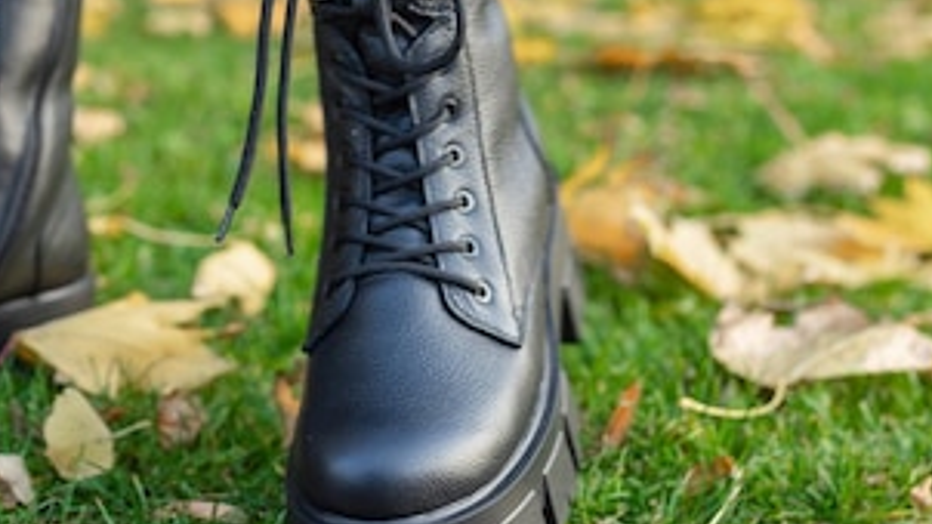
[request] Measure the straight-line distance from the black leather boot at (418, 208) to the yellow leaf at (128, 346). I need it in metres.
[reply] 0.161 meters
